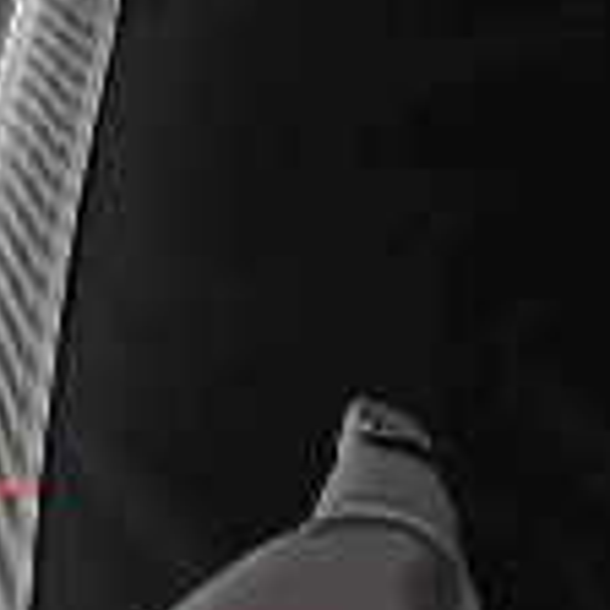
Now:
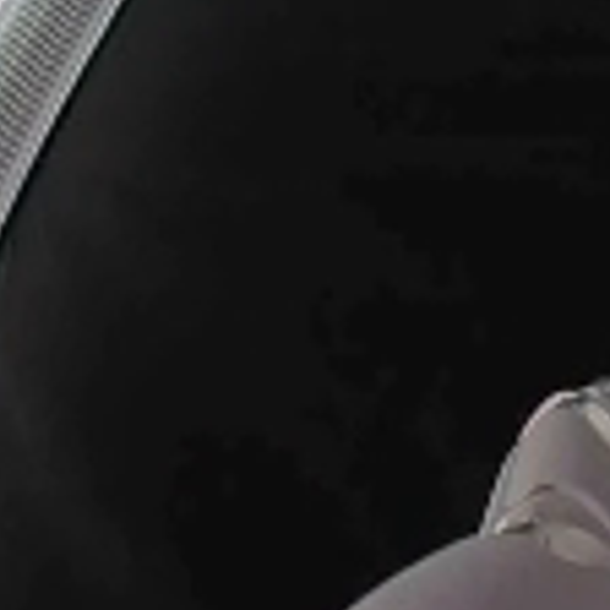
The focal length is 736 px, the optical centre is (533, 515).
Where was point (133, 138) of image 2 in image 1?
[156, 188]
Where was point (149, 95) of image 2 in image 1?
[160, 138]
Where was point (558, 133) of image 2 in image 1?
[578, 3]
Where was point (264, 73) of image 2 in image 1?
[262, 67]
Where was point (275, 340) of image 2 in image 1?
[343, 339]
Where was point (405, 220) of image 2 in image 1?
[442, 162]
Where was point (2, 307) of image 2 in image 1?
[82, 403]
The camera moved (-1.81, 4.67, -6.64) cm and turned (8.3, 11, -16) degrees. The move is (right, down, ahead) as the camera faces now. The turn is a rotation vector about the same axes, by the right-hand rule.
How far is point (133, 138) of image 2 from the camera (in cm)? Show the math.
Same point in image 1: (156, 188)
Lens distortion: too large to triangulate
Depth by eye: about 105.4 cm
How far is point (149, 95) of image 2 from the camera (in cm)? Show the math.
Same point in image 1: (160, 138)
Lens distortion: too large to triangulate
Depth by eye: about 107.1 cm
